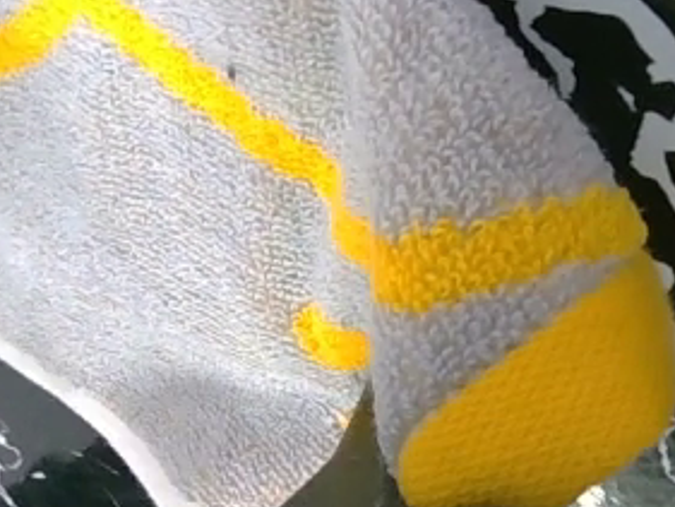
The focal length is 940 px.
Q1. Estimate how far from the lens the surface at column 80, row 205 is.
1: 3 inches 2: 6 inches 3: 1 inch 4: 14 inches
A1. 2: 6 inches

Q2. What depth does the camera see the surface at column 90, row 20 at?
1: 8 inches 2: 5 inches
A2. 2: 5 inches

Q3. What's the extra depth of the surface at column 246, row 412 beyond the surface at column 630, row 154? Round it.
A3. 2 inches

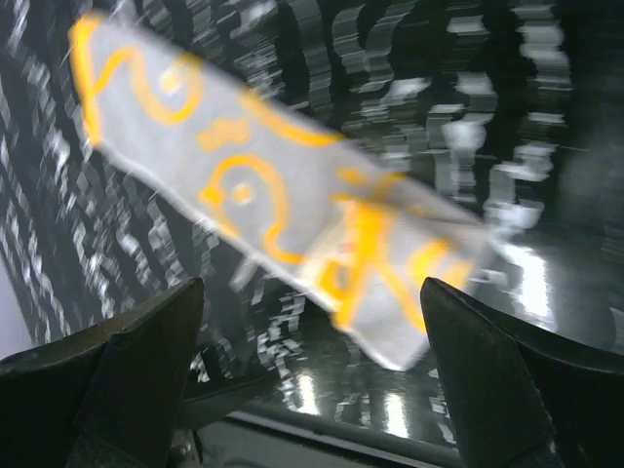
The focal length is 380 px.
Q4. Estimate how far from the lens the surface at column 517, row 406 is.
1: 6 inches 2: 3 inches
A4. 2: 3 inches

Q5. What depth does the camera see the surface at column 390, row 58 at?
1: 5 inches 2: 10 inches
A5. 2: 10 inches

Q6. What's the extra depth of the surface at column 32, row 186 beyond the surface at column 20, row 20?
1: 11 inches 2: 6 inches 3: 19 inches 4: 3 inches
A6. 4: 3 inches

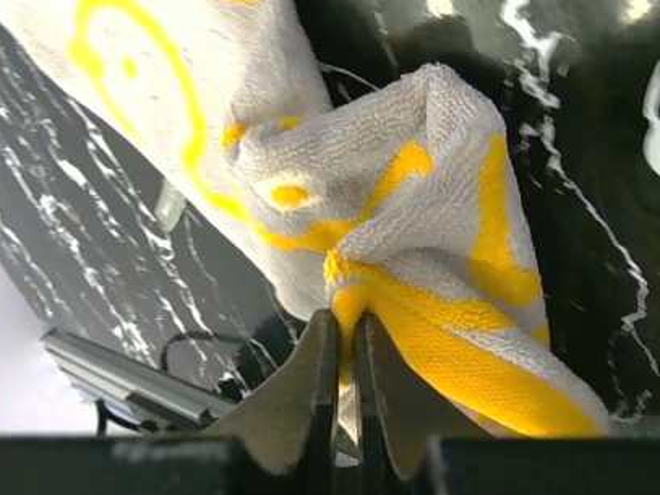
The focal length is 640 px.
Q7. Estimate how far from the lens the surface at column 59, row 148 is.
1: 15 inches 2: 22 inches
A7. 1: 15 inches

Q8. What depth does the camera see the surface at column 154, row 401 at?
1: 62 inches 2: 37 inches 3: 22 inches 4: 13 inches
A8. 3: 22 inches

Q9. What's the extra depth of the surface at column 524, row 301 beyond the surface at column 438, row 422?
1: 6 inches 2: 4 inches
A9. 2: 4 inches

